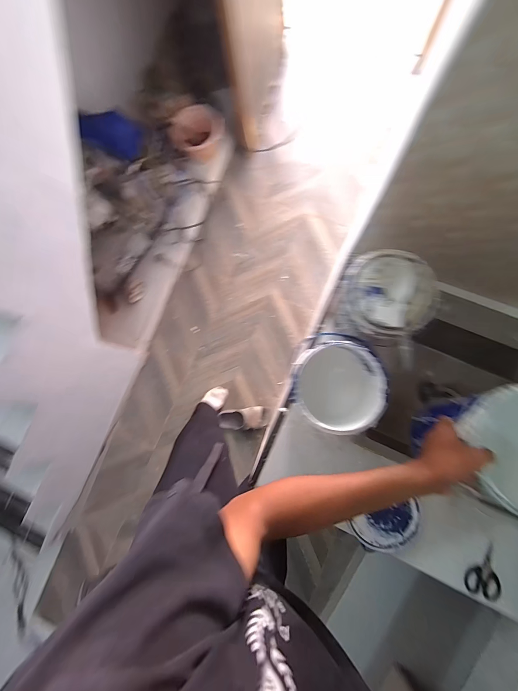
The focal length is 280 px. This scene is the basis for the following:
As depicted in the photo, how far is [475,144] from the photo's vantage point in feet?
1.113

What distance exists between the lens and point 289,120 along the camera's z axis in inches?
66.70

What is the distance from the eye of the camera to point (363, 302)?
1.576 ft

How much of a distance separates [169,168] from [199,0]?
850 mm

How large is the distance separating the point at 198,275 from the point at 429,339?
1188mm

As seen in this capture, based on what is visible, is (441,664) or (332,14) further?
(332,14)

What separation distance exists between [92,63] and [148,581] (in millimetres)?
2114

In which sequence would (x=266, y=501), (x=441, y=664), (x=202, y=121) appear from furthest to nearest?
(x=202, y=121) → (x=441, y=664) → (x=266, y=501)

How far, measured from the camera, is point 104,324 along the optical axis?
148.0 cm

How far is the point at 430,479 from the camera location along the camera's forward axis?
349 millimetres

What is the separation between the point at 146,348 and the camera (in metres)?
1.522

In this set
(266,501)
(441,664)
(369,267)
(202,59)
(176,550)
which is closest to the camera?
(176,550)

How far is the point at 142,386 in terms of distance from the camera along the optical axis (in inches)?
59.25

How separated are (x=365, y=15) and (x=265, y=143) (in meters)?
0.825

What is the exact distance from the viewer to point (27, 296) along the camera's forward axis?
0.771m

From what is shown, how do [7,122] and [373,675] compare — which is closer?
[7,122]

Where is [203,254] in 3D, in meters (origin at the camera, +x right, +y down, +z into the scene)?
(-0.318, -0.522, 1.590)

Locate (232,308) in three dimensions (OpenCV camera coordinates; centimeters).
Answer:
(-14.6, -20.6, 155.6)

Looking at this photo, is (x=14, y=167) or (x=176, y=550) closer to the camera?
(x=176, y=550)

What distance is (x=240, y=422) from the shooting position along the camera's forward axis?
1.452 meters

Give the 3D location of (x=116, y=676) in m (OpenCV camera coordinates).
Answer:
(-0.066, 0.152, 0.127)

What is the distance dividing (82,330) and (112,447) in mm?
796

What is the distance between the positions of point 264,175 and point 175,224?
0.624 meters
